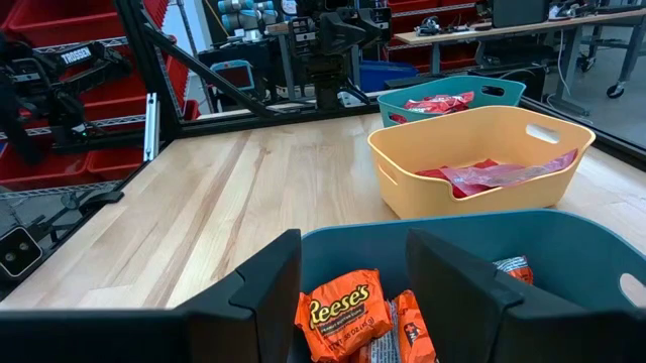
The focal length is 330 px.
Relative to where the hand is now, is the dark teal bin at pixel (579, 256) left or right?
Right

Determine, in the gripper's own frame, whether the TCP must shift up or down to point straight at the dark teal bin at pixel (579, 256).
Down

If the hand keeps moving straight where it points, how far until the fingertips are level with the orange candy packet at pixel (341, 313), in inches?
Approximately 2.8 inches

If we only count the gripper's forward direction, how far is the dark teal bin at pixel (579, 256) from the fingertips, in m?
Approximately 0.085 meters

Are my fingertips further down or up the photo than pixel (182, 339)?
Up

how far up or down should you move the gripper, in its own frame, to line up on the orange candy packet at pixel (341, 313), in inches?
Down by 3.8 inches

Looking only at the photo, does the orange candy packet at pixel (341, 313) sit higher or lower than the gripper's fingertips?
Lower

